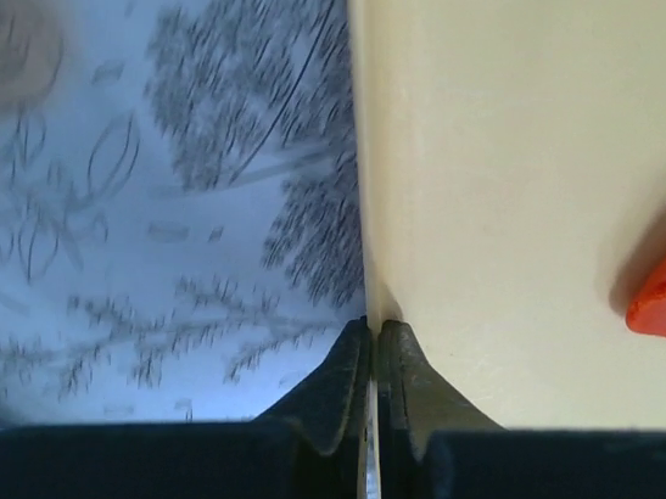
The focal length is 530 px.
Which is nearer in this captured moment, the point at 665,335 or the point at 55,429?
the point at 55,429

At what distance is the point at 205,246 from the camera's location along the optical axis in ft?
0.444

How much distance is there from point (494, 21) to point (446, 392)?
0.264 feet

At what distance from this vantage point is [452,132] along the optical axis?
0.125 m

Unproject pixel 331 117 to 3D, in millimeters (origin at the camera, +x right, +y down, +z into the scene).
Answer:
(0, -30, 122)

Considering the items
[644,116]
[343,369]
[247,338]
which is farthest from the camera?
[247,338]

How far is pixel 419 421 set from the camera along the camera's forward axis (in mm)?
75

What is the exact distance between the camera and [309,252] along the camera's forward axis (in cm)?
13.9

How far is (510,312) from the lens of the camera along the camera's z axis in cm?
15.2

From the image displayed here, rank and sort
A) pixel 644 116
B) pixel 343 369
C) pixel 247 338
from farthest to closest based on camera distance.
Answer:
pixel 247 338
pixel 644 116
pixel 343 369

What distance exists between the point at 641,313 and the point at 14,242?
17.0 cm

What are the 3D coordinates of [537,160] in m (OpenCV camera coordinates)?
(0.052, -0.023, 0.129)

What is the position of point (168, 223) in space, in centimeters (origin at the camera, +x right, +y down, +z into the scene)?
(-3.9, -0.6, 13.1)

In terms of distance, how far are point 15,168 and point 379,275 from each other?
0.087 metres

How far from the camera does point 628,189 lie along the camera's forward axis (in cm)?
13.5

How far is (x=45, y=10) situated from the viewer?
10.7 centimetres

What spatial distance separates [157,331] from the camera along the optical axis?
0.146m

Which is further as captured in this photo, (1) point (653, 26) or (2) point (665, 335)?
(2) point (665, 335)

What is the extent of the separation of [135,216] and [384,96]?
0.212 ft

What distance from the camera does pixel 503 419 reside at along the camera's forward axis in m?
0.175

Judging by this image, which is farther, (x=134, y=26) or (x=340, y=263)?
(x=340, y=263)

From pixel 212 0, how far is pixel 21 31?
0.037m

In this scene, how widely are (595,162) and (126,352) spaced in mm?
136
